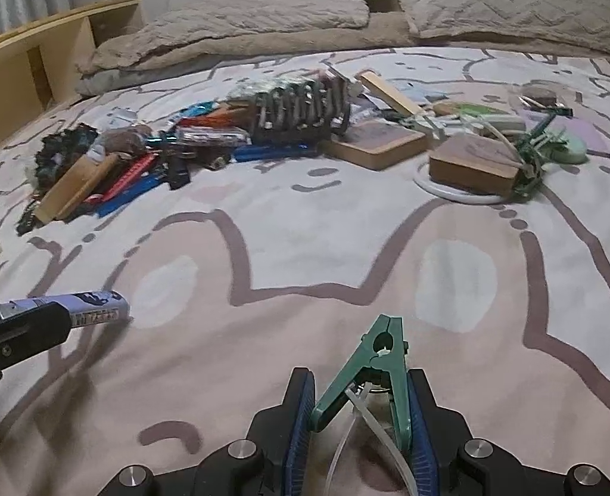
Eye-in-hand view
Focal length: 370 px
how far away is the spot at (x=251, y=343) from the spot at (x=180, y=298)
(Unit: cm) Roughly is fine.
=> approx 6 cm
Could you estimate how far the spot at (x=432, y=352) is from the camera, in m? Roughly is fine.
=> Close to 0.14 m.
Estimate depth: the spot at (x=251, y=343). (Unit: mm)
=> Its depth is about 159 mm.
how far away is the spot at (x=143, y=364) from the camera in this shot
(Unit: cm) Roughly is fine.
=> I'd estimate 16 cm.
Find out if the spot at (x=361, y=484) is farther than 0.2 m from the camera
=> no
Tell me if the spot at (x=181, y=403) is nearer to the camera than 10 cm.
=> no
